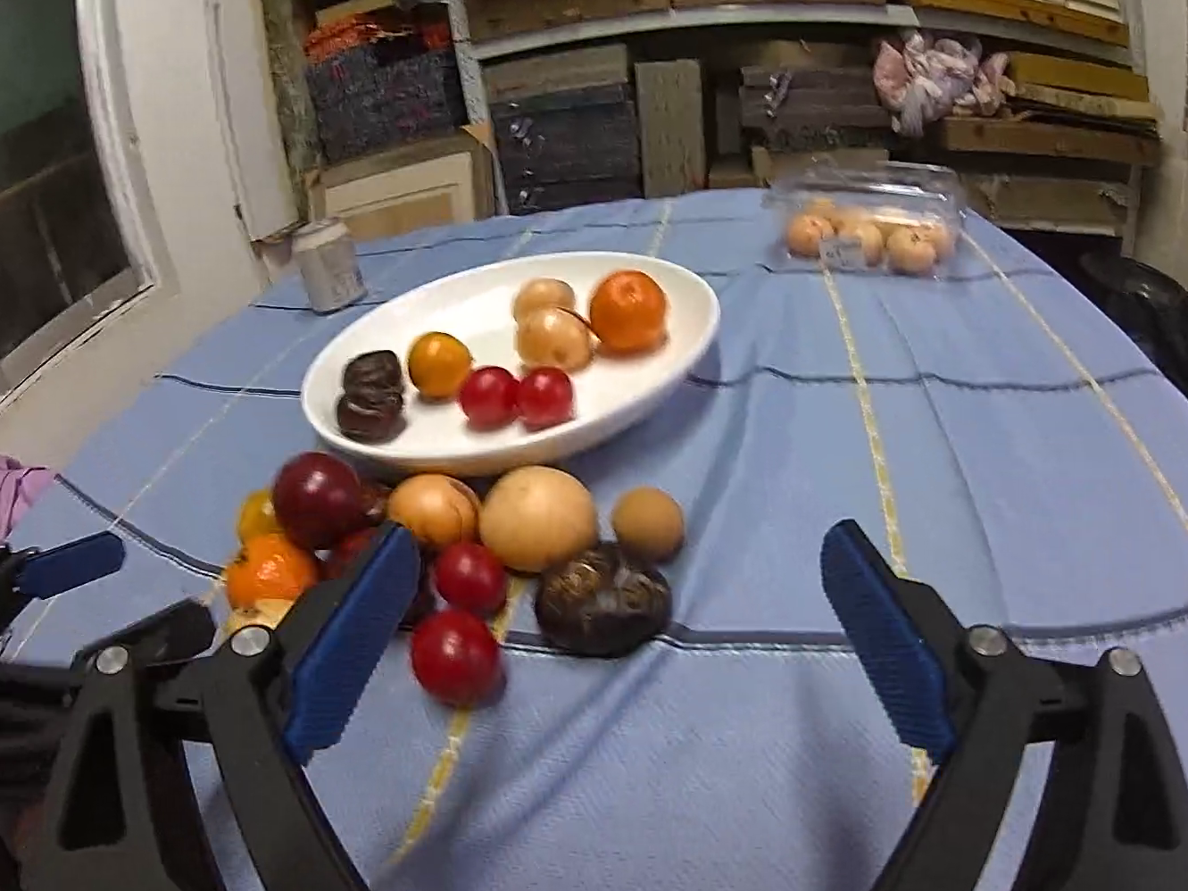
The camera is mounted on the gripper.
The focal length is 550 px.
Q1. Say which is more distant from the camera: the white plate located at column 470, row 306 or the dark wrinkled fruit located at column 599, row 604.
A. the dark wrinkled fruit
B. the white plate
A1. B

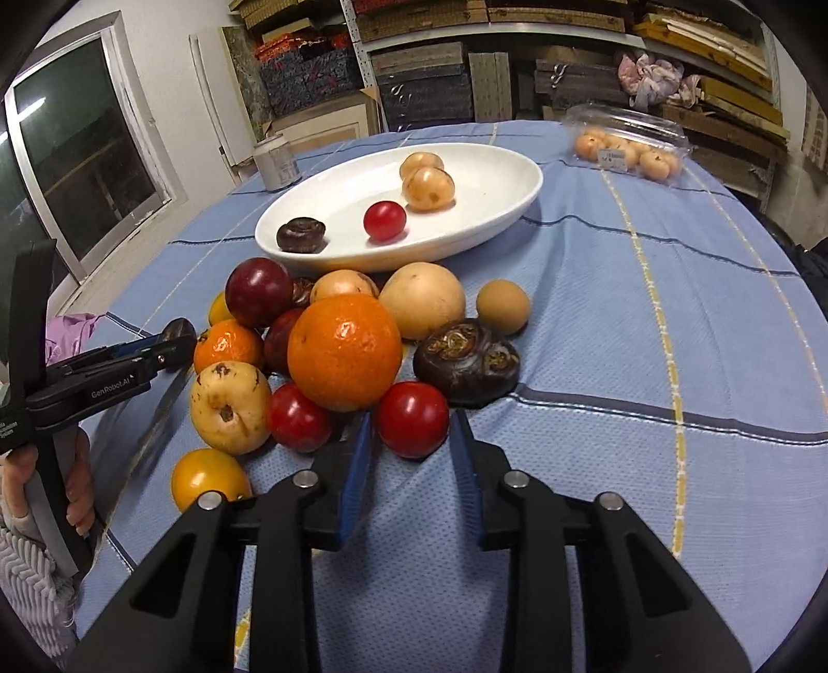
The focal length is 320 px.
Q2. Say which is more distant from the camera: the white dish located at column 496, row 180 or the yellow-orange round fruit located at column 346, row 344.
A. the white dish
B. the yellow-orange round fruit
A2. A

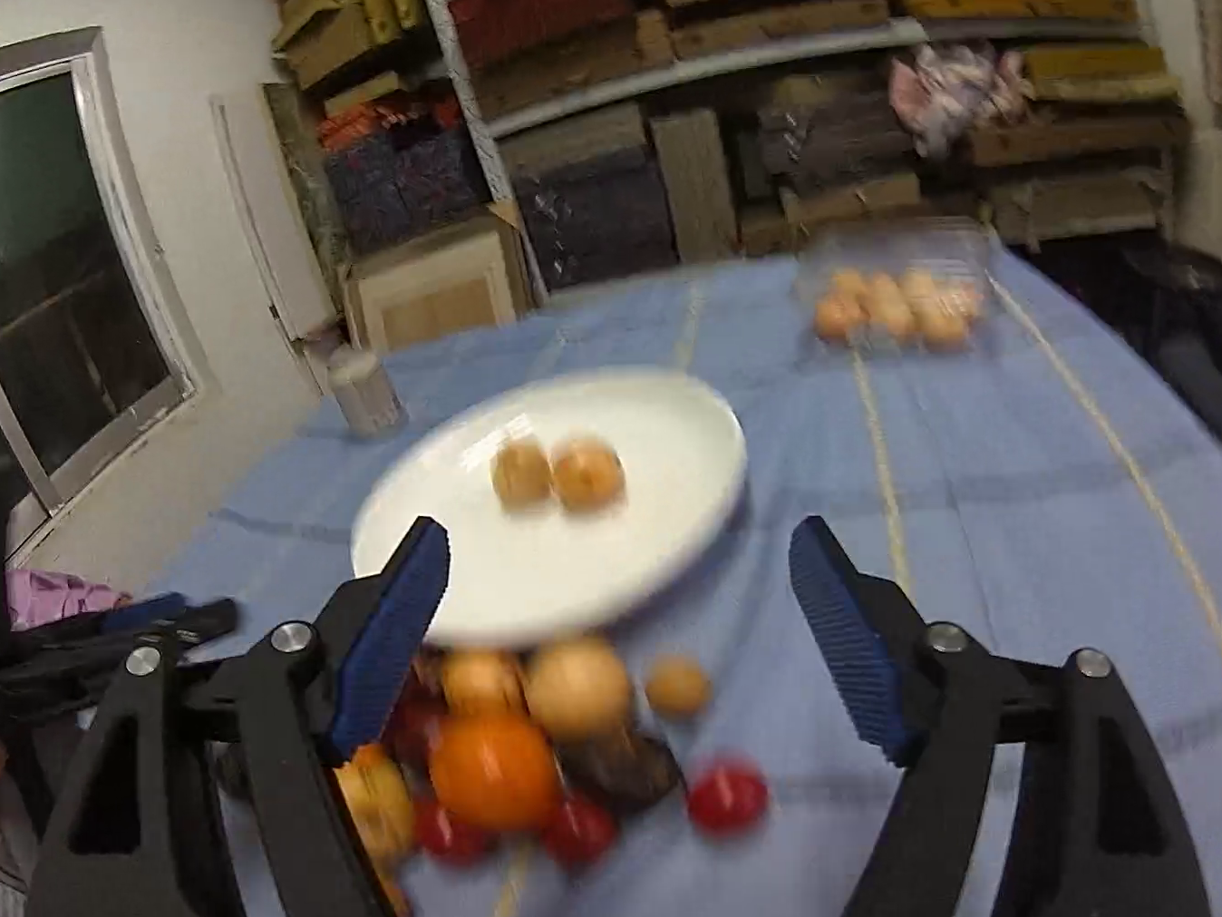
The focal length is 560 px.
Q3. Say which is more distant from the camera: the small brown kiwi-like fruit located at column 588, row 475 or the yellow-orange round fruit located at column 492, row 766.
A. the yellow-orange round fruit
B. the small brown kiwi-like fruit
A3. B

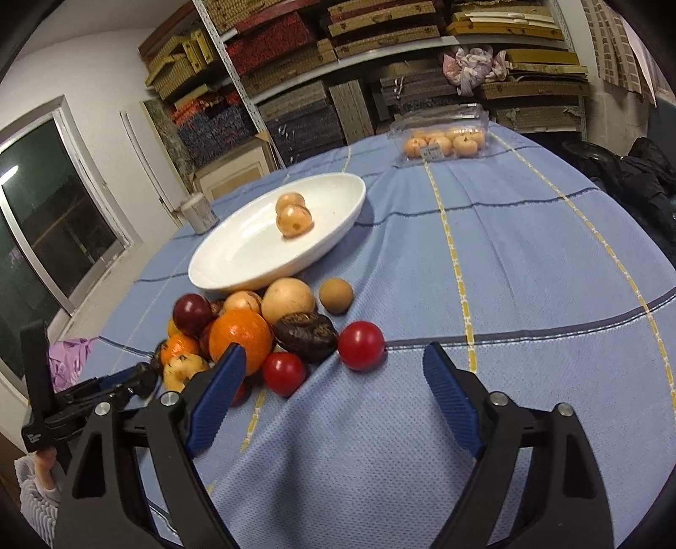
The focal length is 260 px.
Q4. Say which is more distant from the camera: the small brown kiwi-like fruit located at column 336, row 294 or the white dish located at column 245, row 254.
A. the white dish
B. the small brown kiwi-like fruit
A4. A

